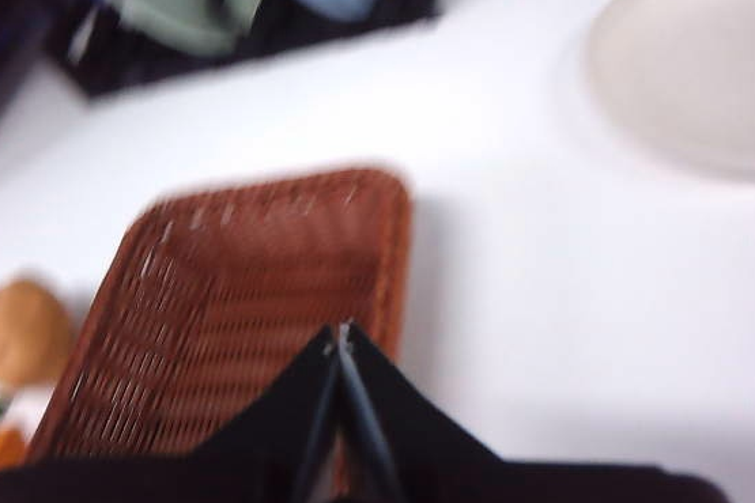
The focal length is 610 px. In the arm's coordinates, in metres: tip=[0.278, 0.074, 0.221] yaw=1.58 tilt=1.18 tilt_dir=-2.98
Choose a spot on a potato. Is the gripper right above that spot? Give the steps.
Potato: pixel (19, 333)
Where the gripper would land: below the image
Offset right in the image ≈ -0.262 m
Offset up in the image ≈ 0.154 m
Image right, in the arm's axes = (cos(yaw), sin(yaw)) = (cos(1.58), sin(1.58)) = (-0.009, 1.000)
Image up, in the arm's axes = (-sin(yaw), cos(yaw)) = (-1.000, -0.009)
Move = offset right × image right + offset up × image up = -0.262 × (-0.009, 1.000) + 0.154 × (-1.000, -0.009) = (-0.152, -0.263) m
Goal = tip + move = (0.278, 0.074) + (-0.152, -0.263) = (0.126, -0.189) m
Distance to move = √((-0.152)² + (-0.263)²) = 0.304 m
Lined up (within 0.02 m)? 0.304 ≥ 0.02, so no
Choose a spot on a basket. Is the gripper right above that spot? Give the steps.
Basket: pixel (248, 306)
Where the gripper would land: below the image
Offset right in the image ≈ -0.128 m
Offset up in the image ≈ 0.172 m
Image right, in the arm's axes = (cos(yaw), sin(yaw)) = (cos(1.58), sin(1.58)) = (-0.009, 1.000)
Image up, in the arm's axes = (-sin(yaw), cos(yaw)) = (-1.000, -0.009)
Move = offset right × image right + offset up × image up = -0.128 × (-0.009, 1.000) + 0.172 × (-1.000, -0.009) = (-0.171, -0.130) m
Goal = tip + move = (0.278, 0.074) + (-0.171, -0.130) = (0.107, -0.056) m
Distance to move = √((-0.171)² + (-0.130)²) = 0.215 m
Lined up (within 0.02 m)? 0.215 ≥ 0.02, so no
